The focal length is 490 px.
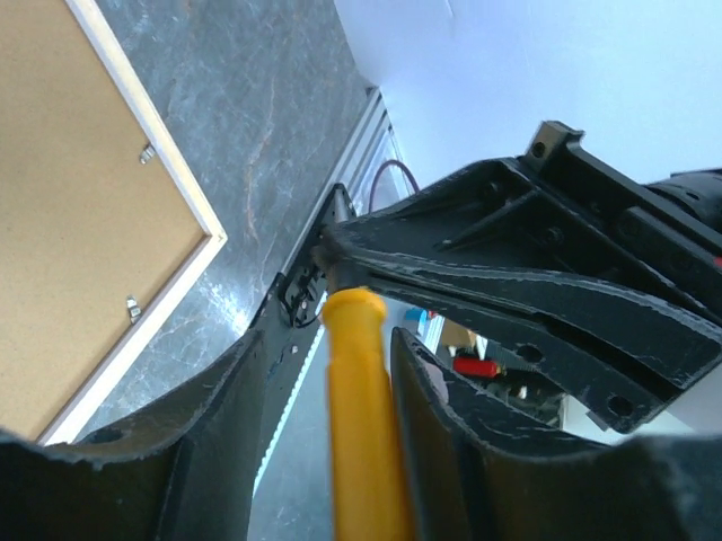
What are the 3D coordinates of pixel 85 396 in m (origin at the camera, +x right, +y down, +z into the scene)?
(-0.196, 0.089, 0.334)

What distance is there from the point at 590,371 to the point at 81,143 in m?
0.338

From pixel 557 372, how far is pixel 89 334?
317mm

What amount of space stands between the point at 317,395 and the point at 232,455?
1.880ft

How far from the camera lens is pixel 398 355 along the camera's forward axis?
0.399 ft

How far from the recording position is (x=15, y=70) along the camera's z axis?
284mm

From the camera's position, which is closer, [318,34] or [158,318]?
[158,318]

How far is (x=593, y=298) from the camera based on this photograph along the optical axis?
15.5cm

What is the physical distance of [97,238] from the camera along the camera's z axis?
1.131 feet

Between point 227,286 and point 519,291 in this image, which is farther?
point 227,286

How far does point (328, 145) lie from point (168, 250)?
1.007 ft

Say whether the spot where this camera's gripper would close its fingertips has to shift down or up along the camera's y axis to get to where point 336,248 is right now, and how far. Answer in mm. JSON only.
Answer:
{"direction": "up", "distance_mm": 26}

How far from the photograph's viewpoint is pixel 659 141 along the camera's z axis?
0.700m

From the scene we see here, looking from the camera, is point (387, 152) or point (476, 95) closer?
point (476, 95)

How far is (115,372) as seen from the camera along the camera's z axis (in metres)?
0.358

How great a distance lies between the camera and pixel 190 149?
42.7 cm

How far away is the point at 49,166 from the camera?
0.306 m

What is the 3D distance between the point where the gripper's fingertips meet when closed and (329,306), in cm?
1.3

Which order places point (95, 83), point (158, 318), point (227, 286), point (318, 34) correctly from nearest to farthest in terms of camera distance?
1. point (95, 83)
2. point (158, 318)
3. point (227, 286)
4. point (318, 34)

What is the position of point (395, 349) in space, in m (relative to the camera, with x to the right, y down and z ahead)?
(0.009, 0.020, 0.126)

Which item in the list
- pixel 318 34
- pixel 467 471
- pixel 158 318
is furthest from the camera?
pixel 318 34

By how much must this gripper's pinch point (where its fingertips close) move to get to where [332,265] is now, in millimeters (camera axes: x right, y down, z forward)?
(1, -21, 12)

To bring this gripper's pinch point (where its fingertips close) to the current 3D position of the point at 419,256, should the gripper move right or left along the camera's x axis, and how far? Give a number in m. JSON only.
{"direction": "right", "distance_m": 0.030}

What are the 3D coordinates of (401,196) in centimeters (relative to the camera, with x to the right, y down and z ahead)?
(7.0, -13.2, 88.2)

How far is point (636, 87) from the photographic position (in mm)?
654

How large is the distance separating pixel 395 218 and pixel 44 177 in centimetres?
25.7

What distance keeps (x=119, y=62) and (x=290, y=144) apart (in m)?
0.243
